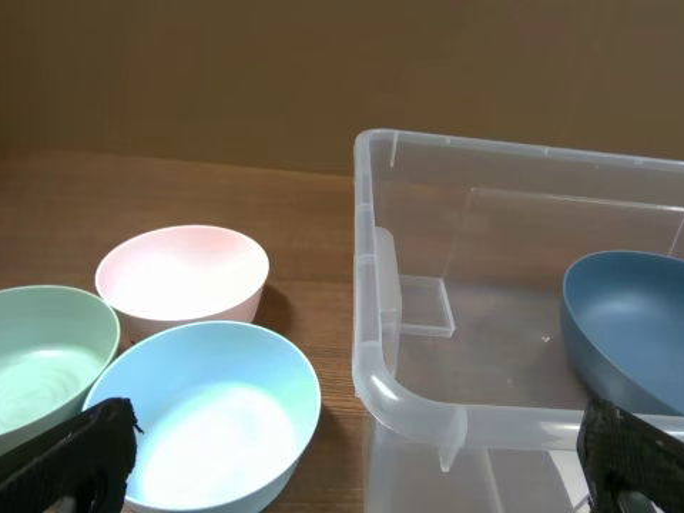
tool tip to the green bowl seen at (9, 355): 30.6 cm
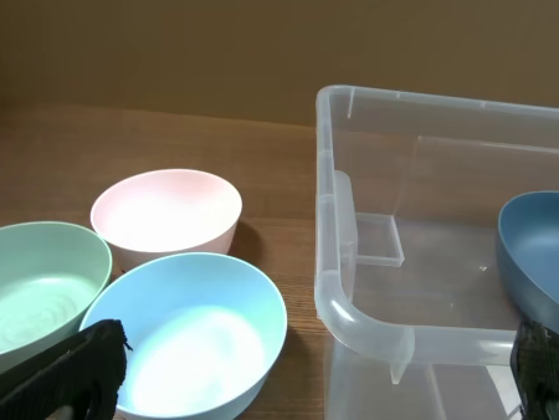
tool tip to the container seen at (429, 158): 32.3 cm
